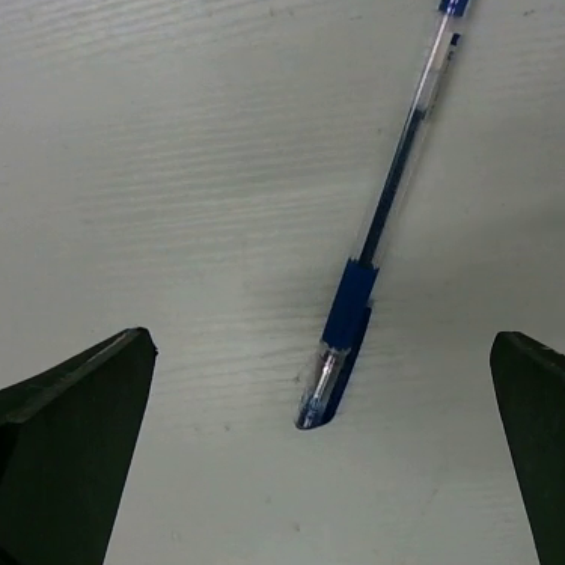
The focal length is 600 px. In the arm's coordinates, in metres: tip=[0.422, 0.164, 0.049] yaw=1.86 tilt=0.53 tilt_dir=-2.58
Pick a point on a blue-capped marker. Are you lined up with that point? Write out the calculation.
Blue-capped marker: pixel (326, 377)
Going straight down, the gripper lands at: (340, 283)
Error right in the picture ~ -0.005 m
Error up in the picture ~ -0.034 m
Picture right, in the arm's axes = (cos(yaw), sin(yaw)) = (cos(1.86), sin(1.86)) = (-0.285, 0.958)
Picture up, in the arm's axes = (-sin(yaw), cos(yaw)) = (-0.958, -0.285)
Move = error right * picture right + error up * picture up = -0.005 * (-0.285, 0.958) + (-0.034) * (-0.958, -0.285) = (0.034, 0.005) m
New position = tip + move = (0.422, 0.164) + (0.034, 0.005) = (0.456, 0.169) m
Length of the move = sqrt(0.034**2 + 0.005**2) = 0.034 m
Lined up (within 0.02 m)? 0.034 >= 0.02, so no
